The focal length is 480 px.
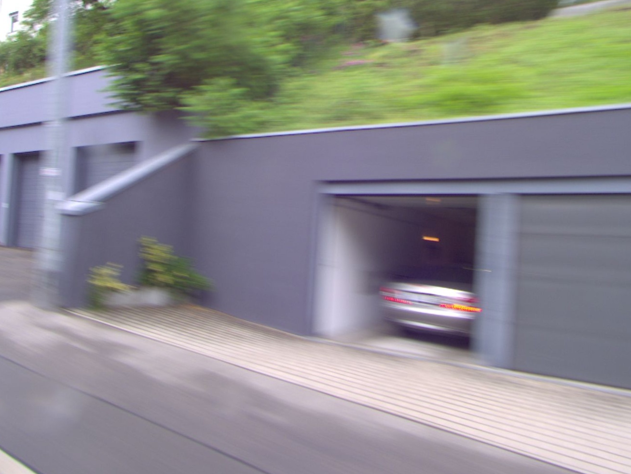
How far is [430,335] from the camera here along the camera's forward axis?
27.7ft

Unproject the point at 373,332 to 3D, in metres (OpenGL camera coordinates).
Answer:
(1.05, -1.66, -8.59)

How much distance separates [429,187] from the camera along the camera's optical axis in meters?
6.81

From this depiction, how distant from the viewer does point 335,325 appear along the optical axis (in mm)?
8328

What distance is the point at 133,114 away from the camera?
35.4 feet

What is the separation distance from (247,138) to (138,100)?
9.20ft

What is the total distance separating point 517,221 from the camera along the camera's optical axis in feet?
20.4

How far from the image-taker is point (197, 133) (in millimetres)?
9528

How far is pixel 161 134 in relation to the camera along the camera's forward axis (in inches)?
402

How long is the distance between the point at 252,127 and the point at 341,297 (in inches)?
136

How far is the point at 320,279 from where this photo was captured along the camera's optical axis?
765 centimetres

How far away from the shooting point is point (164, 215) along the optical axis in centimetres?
849

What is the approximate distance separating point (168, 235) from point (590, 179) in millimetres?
6679

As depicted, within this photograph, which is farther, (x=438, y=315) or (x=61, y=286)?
(x=438, y=315)

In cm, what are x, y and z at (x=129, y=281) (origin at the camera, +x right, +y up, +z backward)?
(-302, -70, -780)

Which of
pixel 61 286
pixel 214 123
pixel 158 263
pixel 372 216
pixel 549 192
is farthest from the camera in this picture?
pixel 372 216

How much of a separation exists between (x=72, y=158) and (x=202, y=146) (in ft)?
15.8

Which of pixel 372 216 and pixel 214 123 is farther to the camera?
pixel 372 216

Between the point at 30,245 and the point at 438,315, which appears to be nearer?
the point at 438,315

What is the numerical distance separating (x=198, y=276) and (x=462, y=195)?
4.68 m

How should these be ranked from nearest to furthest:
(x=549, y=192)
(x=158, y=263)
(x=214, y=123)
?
(x=549, y=192), (x=158, y=263), (x=214, y=123)

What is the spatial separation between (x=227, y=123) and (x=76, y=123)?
17.1ft

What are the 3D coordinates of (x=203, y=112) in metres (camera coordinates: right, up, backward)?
(-2.02, 2.17, -8.73)
